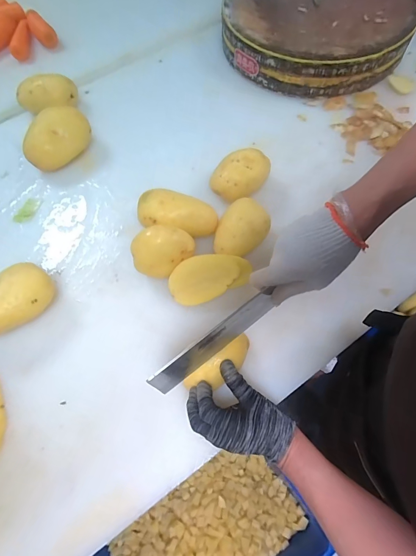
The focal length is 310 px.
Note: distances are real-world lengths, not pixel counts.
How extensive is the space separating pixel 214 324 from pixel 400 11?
0.816 m

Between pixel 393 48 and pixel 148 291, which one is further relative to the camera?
pixel 393 48

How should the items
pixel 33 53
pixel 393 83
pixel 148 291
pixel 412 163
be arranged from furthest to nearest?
pixel 33 53
pixel 393 83
pixel 148 291
pixel 412 163

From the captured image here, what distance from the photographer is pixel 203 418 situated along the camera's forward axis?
359 mm

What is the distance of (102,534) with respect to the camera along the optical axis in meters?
0.367

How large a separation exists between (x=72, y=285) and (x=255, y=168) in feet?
1.229

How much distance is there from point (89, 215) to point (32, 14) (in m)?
0.682

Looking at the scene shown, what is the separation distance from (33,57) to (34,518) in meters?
0.974

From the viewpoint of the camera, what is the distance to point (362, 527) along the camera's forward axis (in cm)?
28.0

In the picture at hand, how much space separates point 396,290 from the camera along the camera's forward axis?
49.4 cm

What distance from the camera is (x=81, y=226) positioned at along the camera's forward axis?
577mm

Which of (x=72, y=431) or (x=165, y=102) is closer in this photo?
(x=72, y=431)

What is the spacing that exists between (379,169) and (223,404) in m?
0.336

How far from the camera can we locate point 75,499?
15.14 inches

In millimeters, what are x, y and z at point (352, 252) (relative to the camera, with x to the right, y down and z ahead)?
(151, -26, 319)

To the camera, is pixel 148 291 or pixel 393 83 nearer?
pixel 148 291

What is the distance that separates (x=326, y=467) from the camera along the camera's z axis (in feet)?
1.096

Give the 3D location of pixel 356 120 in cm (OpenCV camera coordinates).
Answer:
(31.9, -33.9, 66.0)

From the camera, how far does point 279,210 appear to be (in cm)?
55.9

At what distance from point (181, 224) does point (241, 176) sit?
0.143 metres

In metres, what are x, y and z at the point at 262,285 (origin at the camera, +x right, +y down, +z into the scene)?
(0.063, 0.009, 0.356)

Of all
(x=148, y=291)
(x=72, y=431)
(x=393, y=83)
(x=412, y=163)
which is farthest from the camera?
(x=393, y=83)

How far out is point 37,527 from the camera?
0.375 metres
